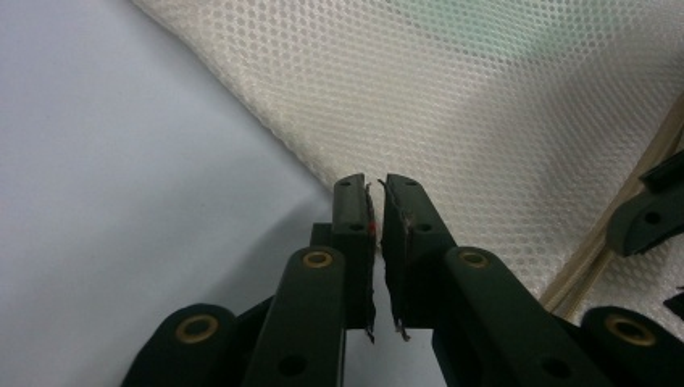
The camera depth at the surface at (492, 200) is 0.135 meters.
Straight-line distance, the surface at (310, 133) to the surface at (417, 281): 0.078 meters.
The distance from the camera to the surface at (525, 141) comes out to 0.151 meters.
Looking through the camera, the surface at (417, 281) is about 0.072 meters away.
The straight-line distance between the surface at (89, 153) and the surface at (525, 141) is 0.170 meters.
